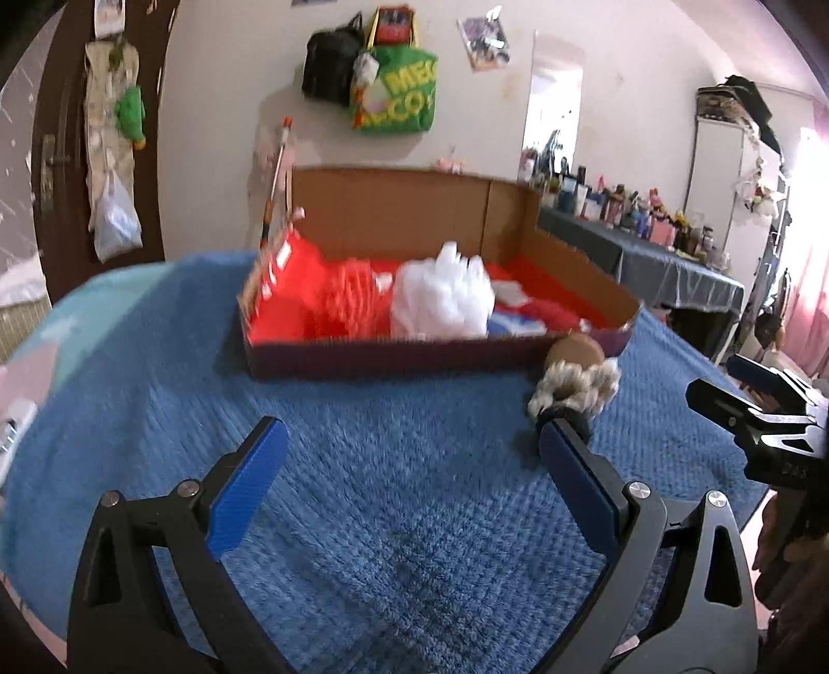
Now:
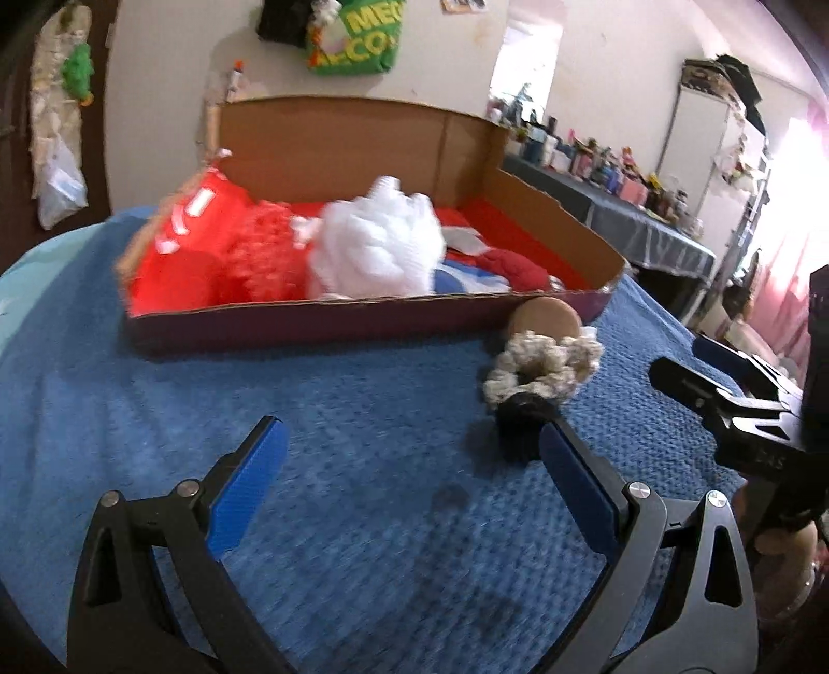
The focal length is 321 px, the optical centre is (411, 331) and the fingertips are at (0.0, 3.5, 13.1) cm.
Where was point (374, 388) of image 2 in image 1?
[444, 405]
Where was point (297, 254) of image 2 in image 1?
[380, 303]
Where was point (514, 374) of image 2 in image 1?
[551, 394]
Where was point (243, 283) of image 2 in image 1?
[343, 325]
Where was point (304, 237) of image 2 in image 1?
[380, 289]
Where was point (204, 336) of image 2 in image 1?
[309, 362]
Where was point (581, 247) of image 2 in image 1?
[605, 294]
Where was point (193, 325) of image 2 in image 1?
[302, 353]
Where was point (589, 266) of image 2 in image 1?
[612, 309]
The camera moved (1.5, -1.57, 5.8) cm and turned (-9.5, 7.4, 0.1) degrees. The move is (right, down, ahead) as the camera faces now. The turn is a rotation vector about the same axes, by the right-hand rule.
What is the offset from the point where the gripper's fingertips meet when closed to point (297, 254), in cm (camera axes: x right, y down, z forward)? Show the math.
In image 1: (380, 303)
Lens distortion: too large to triangulate
Depth by eye ≈ 20.2 cm
Right of the camera ≈ -7.7 cm
Down from the camera ≈ -5.1 cm
Offset = (right, down, depth) − fingertips = (-7.7, -5.1, 20.2) − (0.0, 3.5, 13.1) = (-7.7, -8.6, 7.1) cm
Between the fingers? no
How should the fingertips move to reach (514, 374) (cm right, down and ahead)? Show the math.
In image 1: (551, 394)
Lens distortion: too large to triangulate
Depth by eye ≈ 18.2 cm
Right of the camera ≈ 6.1 cm
Down from the camera ≈ 2.6 cm
Offset = (right, down, depth) − fingertips = (6.1, 2.6, 18.2) − (0.0, 3.5, 13.1) = (6.1, -0.9, 5.1) cm
Between the fingers? no
